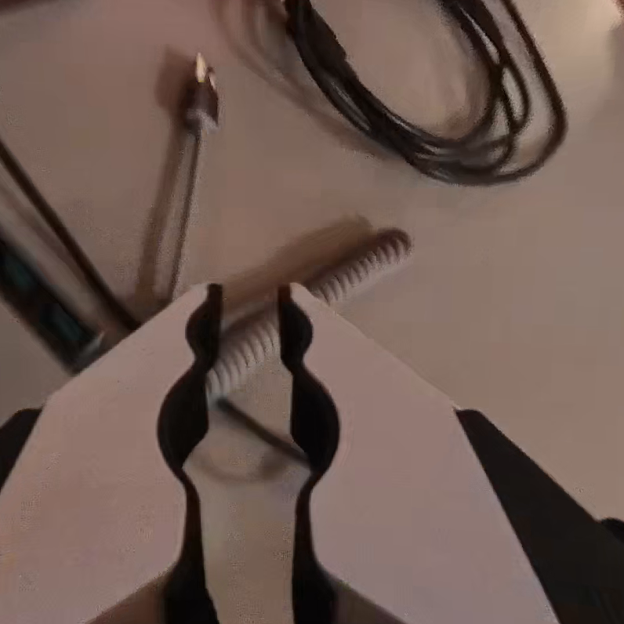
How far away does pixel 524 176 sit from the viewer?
0.366 m

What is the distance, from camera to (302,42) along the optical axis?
277 millimetres

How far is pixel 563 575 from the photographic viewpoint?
7.2 centimetres

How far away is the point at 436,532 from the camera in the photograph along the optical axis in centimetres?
7.7

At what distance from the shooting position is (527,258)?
348 millimetres

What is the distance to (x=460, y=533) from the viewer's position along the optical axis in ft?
0.252

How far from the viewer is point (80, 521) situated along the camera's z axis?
0.242 feet

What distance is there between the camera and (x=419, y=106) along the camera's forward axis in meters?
0.341
